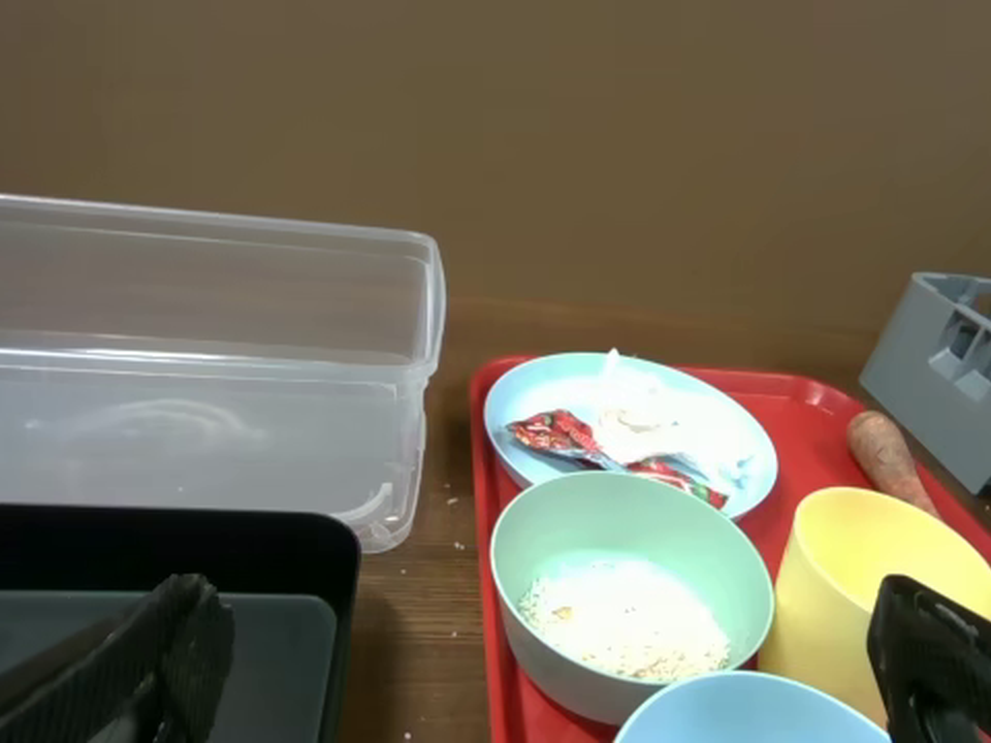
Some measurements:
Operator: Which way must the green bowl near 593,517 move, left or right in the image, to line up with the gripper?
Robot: left
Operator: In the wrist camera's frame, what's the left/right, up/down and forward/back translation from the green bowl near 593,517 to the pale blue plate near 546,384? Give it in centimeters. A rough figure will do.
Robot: left by 2; up by 6; forward by 14
